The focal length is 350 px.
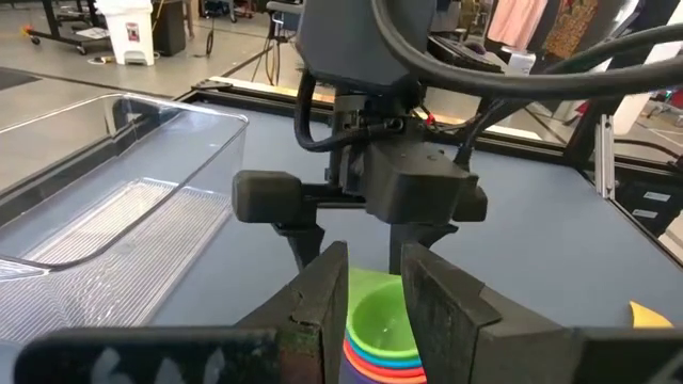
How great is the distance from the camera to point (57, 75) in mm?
3098

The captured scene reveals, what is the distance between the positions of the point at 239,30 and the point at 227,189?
18.021ft

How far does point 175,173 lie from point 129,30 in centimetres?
398.0

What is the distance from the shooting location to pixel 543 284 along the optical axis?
371 millimetres

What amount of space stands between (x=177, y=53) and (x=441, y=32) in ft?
15.979

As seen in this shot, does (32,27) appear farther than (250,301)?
Yes

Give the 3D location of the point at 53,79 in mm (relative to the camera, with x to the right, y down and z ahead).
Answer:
(-2570, -1028, 3027)

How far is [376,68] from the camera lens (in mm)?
167

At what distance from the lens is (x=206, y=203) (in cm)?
39.8

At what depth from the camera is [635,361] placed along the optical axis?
3.6 centimetres

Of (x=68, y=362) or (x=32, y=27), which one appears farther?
(x=32, y=27)

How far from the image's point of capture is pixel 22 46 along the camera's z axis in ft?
11.851

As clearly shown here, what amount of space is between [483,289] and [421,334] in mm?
23

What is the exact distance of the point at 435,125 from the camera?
2.304 feet

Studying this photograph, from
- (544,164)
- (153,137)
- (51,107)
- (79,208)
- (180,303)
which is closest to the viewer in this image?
(180,303)

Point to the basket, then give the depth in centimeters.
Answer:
(117,203), 37.3 centimeters

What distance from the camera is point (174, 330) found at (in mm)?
36

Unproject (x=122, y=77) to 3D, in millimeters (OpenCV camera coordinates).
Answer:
(-2139, -1139, 3295)
